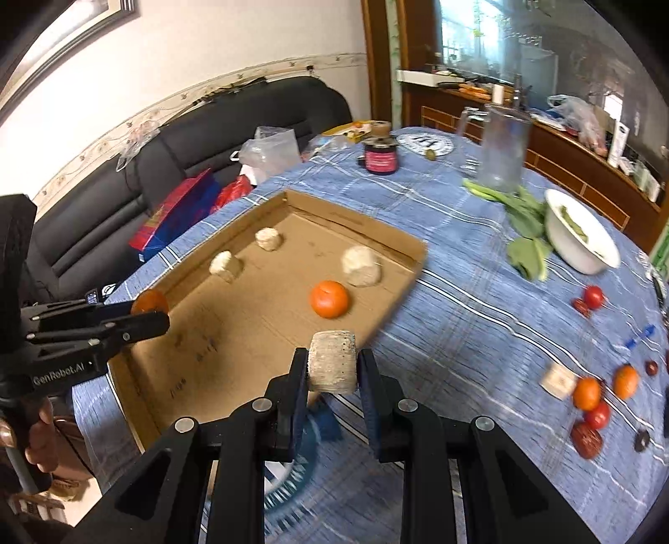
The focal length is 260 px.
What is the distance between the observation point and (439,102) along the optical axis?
80.4 centimetres

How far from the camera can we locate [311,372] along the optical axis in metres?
0.102

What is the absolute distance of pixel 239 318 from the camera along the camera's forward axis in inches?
9.47

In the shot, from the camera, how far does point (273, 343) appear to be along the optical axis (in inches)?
8.68

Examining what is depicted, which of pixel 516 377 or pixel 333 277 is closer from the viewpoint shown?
pixel 516 377

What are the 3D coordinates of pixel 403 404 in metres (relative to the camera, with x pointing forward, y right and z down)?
(0.074, 0.023, 0.037)

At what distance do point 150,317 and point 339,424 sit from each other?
0.516ft

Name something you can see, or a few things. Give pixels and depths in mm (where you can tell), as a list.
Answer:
- pale cube [558, 380]
- shallow cardboard tray [234, 335]: 229 mm
- pale cork-like chunk [333, 366]: 101 mm
- wooden sideboard [586, 159]

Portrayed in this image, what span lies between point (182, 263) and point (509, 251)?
38.9 cm

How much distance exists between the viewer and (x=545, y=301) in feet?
0.681

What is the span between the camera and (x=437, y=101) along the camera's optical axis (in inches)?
31.81

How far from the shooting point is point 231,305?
25.2 centimetres

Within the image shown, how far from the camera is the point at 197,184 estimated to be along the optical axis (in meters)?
0.655

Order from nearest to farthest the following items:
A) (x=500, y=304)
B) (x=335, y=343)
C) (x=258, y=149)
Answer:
(x=335, y=343) → (x=500, y=304) → (x=258, y=149)

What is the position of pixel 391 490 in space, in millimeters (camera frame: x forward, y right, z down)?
(137, 44, 143)

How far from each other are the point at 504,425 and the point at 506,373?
4.7 centimetres

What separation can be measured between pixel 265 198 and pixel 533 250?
15.19 inches

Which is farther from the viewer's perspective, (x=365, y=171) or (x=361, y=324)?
(x=365, y=171)
